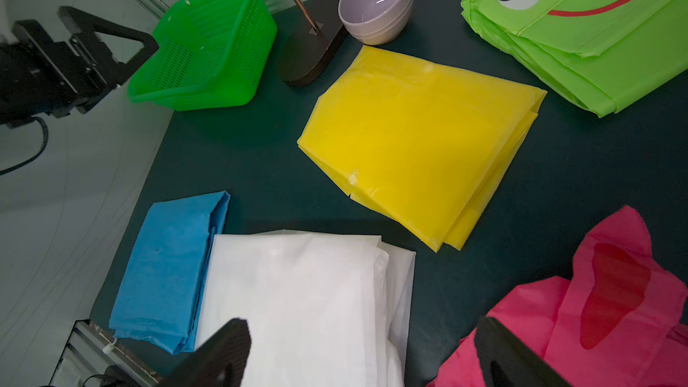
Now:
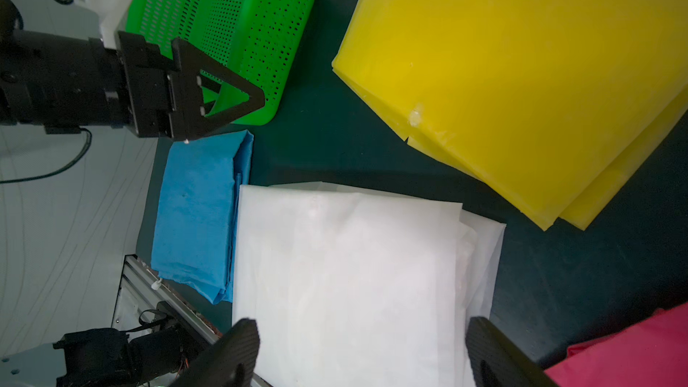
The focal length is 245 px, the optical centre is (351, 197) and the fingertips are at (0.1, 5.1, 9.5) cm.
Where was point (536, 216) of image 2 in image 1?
[429, 242]
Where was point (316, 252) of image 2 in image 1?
[274, 284]
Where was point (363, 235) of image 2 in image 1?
[312, 265]
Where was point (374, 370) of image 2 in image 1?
[316, 379]
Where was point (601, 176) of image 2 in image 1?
[464, 212]
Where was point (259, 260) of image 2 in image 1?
[225, 298]
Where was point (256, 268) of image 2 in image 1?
[222, 305]
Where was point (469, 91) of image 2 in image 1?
[385, 160]
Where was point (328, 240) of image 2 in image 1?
[285, 272]
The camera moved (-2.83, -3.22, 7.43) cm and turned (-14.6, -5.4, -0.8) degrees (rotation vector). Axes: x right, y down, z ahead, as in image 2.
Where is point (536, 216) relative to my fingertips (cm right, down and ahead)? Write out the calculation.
Match in image 1: (429, 242)
Lens distortion: small
With the camera's turn undone = (429, 242) rotated by (14.6, 5.4, 0.8) degrees = (454, 181)
Parallax in x = 454 - 536 = -82 px
Pixels from centre = 454 - 351 = 103 px
Depth = (focal length * move right - pixels from centre * move ahead) / parallax = (245 * (-2.83) - 103 * 7.43) / (-82) = (-693.35 - 765.29) / (-82) = -1458.64 / (-82) = 17.8 cm
Right of the camera = (x - centre x) * depth / focal length = (536 - 351) * 17.8 / 245 = 13.4 cm
Down from the camera = (y - centre y) * depth / focal length = (216 - 197) * 17.8 / 245 = 1.4 cm
Offset = (right, down, depth) - fingertips = (13.4, 1.4, 17.8) - (0.1, 5.1, 9.5) = (13.3, -3.7, 8.3) cm
Would closing now pinch that exact spot? no
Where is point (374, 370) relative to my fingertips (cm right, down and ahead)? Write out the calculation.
Match in image 1: (316, 379)
Lens distortion: small
With the camera's turn undone = (316, 379) rotated by (14.6, 5.4, 0.8) degrees = (341, 295)
Parallax in y = 295 - 370 = -75 px
Pixels from centre = 295 - 197 = 98 px
Depth = (focal length * move down - pixels from centre * move ahead) / parallax = (245 * (-3.22) - 98 * 7.43) / (-75) = (-788.9 - 728.14) / (-75) = -1517.04 / (-75) = 20.2 cm
Right of the camera ~ 1.8 cm
Down from the camera ~ 13.3 cm
Offset = (right, down, depth) - fingertips = (1.8, 13.3, 20.2) - (0.1, 5.1, 9.5) = (1.7, 8.2, 10.7) cm
Would closing now pinch that exact spot? no
